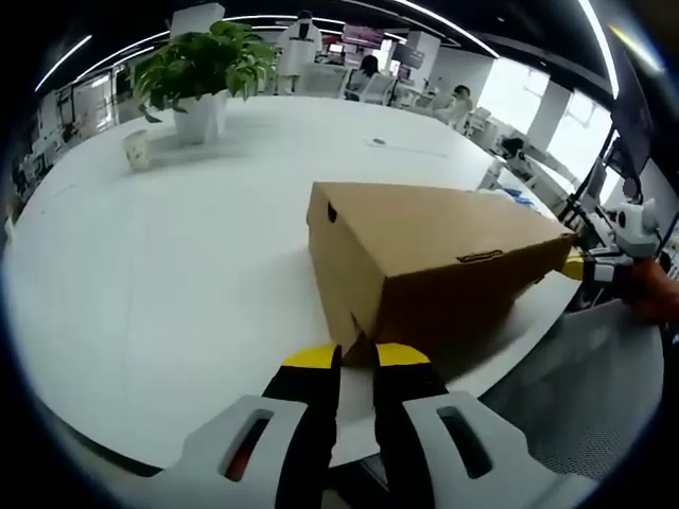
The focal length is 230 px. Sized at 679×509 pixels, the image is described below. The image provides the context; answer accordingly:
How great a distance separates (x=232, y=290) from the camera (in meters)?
0.213

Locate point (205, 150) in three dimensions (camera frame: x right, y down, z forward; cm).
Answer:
(-32.6, -21.9, 40.2)

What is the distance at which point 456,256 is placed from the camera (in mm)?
108

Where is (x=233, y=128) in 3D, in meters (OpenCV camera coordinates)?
(-0.317, -0.324, 0.501)

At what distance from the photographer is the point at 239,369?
161mm

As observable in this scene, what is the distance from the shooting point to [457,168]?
1.948 ft

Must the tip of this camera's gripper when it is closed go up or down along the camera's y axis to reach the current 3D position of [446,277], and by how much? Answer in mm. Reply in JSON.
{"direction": "up", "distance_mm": 35}

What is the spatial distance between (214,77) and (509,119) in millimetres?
5665

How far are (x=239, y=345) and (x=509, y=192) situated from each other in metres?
0.604

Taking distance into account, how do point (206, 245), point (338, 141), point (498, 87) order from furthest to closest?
1. point (498, 87)
2. point (338, 141)
3. point (206, 245)

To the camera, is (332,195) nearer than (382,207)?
No

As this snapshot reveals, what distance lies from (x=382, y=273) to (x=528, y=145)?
5.172 meters

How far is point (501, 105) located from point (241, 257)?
5.989 meters

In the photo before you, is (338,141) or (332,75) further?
(332,75)

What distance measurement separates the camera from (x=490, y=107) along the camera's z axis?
3.853m

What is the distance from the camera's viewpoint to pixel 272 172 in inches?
14.72

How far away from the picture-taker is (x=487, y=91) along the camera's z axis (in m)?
3.782

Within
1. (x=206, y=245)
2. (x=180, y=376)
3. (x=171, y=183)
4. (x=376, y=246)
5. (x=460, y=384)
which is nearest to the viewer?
(x=376, y=246)

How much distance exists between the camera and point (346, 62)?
2.523 meters

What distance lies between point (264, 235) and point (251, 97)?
92.1 cm

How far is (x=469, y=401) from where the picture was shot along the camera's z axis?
5.1cm

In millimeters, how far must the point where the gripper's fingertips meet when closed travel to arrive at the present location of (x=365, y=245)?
54

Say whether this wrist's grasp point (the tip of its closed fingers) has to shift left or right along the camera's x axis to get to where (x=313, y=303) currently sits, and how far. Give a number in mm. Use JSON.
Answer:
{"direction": "left", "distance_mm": 34}

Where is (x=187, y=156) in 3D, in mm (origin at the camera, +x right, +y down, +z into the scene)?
(-359, -199, 375)

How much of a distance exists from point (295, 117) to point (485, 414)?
30.33 inches

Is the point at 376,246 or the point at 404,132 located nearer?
the point at 376,246

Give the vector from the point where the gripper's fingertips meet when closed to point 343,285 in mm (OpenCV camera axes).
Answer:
(-1, -25, 18)
